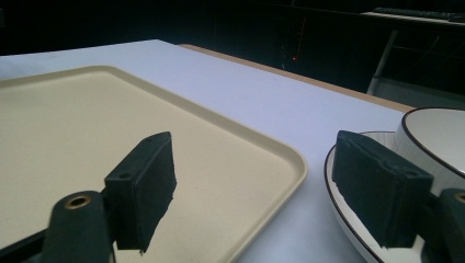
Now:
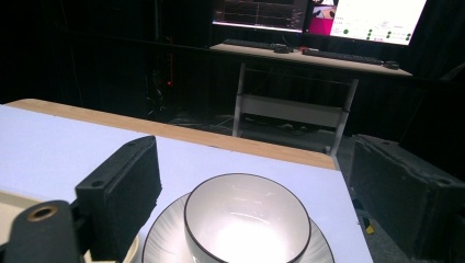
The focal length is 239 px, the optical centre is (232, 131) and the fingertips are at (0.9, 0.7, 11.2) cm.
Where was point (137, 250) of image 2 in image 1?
[306, 176]
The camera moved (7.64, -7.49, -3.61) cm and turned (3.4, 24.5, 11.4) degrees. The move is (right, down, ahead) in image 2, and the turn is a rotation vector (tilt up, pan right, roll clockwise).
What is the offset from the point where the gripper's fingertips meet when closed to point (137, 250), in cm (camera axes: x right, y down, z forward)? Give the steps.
In image 1: (306, 176)
Lens distortion: small
Without the rotation = (306, 176) rotated by (-3.4, -24.5, -11.4) degrees = (211, 184)
Shift in x = 211 - 137 = 74 px
Pixels from centre = 211 - 232 = -21 px
Depth = (focal length · move right - pixels from centre · move ahead) / shift = (239 · 7.64 - (-21) · (-3.61)) / 74 = (1825.96 - 75.81) / 74 = 1750.15 / 74 = 23.7 cm
Right of the camera ≈ -9.4 cm
Down from the camera ≈ 12.0 cm
From the fingertips = (right, down, depth) - fingertips = (-9.4, 12.0, 23.7) - (0.9, 0.7, 11.2) = (-10.3, 11.3, 12.5) cm
Would closing now pinch that exact spot? no
